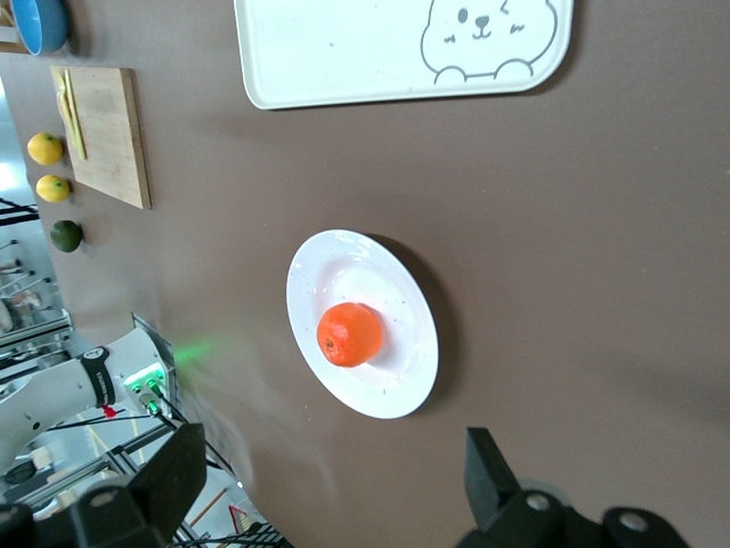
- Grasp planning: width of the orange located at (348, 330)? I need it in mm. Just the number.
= 71
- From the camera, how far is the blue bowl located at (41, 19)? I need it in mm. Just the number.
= 787
